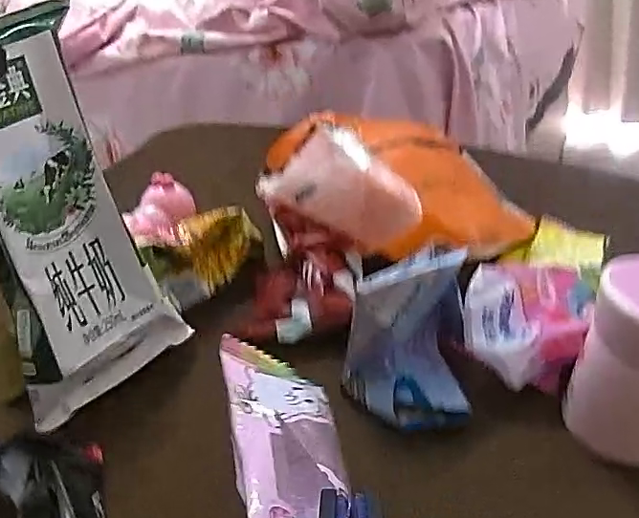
### Find the depth of the surface at x=470, y=321.
a: 239 mm b: 497 mm
a

### Not the pixel distance, the real one: how far is the surface at x=470, y=321 from the surface at x=12, y=84?
a: 291 mm b: 206 mm c: 145 mm d: 412 mm
b

### What is the depth value of the surface at x=260, y=316?
a: 168 mm b: 284 mm
b

